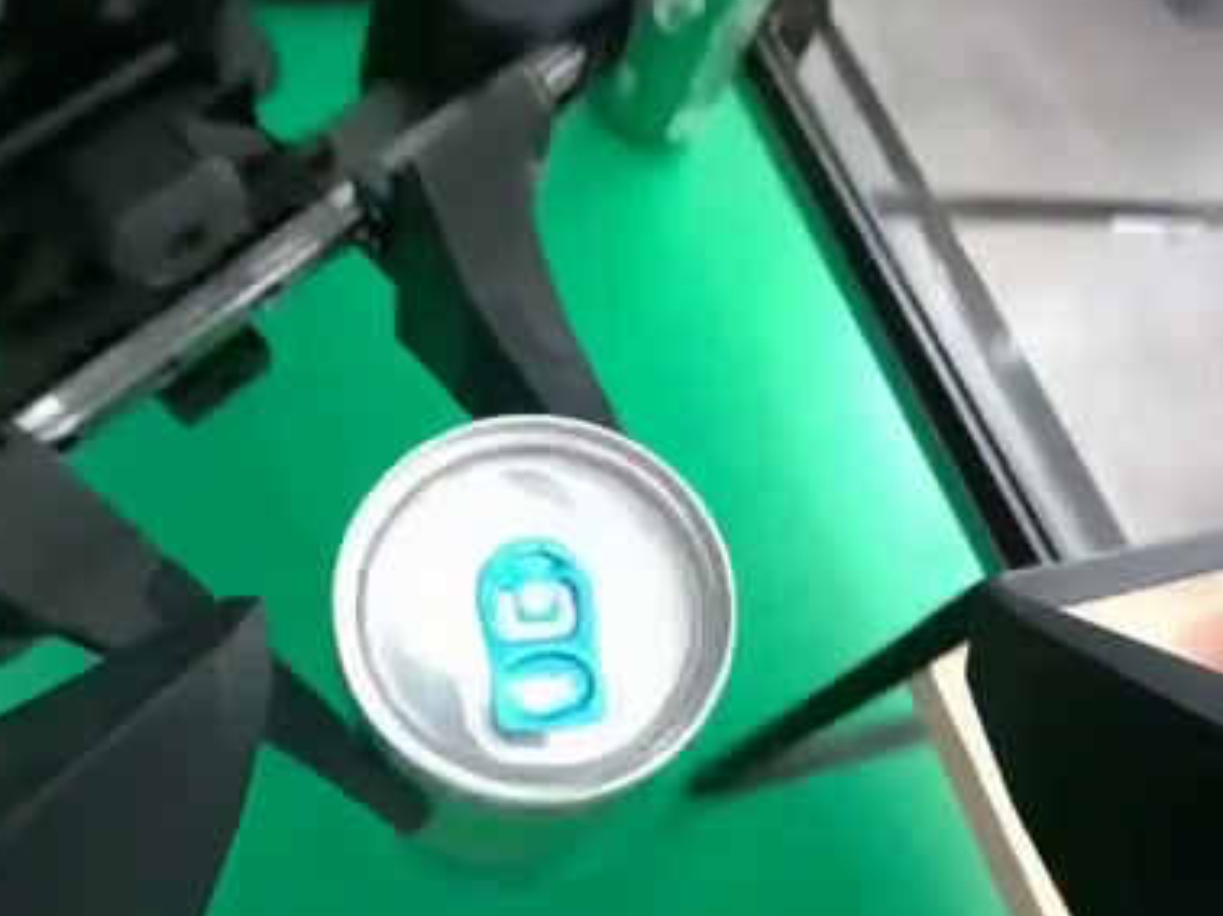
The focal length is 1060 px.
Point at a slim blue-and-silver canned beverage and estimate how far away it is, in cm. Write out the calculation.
Location: (532, 571)
Endpoints: (443, 439), (630, 794)
Size in pixels = √((630 − 443)² + (794 − 439)²) = 401 px
Physical size ≈ 5.1 cm
Depth = focal length × physical size ÷ size in pixels = 1060 × 5.1 ÷ 401 = 13.5 cm
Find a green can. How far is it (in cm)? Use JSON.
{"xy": [703, 11], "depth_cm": 50.4}
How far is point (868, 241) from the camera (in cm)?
57.2
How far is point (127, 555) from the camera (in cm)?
14.2
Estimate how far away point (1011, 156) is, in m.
2.199
